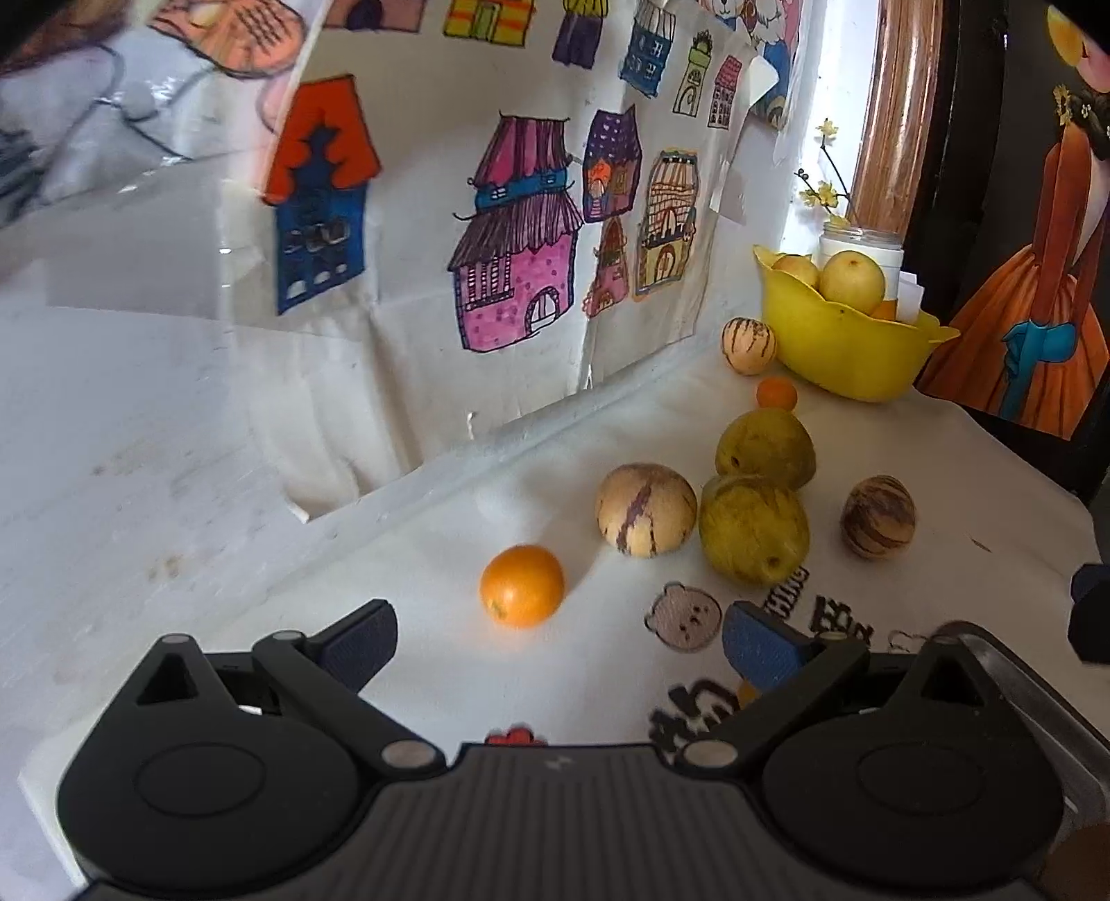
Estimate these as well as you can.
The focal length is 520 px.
Suppose someone pokes the yellow bowl at pixel (861,357) so it slides right in the picture; does it go toward the centre or away from the centre of the frame?
a. away from the centre b. toward the centre
a
Which side border of the image, left or right, has less space between it and the yellow bowl at pixel (861,357)?
a. right b. left
a
